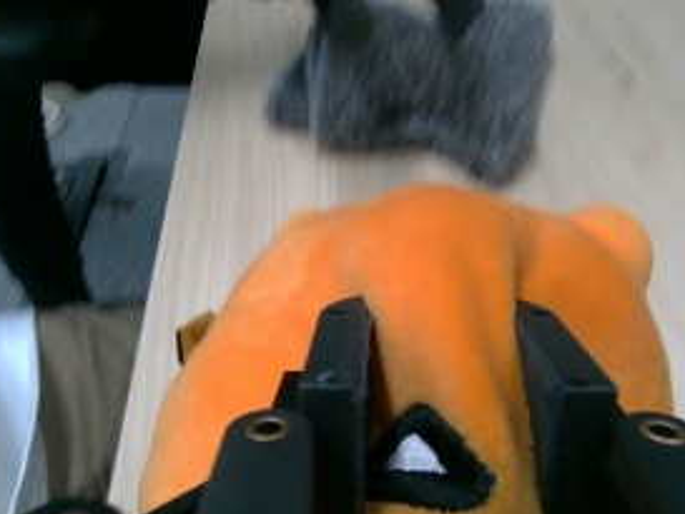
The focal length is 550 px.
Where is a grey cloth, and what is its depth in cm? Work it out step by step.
Location: (417, 91)
Edge pixels: (308, 47), (540, 99)
Apparent size = sqrt((540 - 308)^2 + (99 - 47)^2) = 238 px
Real size: about 12.7 cm
Distance from the camera = focal length * real size / apparent size = 550 * 12.7 / 238 = 29.3 cm
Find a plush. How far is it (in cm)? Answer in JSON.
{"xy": [447, 430], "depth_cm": 7.7}
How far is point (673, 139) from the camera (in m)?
0.28
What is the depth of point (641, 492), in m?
0.06
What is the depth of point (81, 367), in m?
0.31
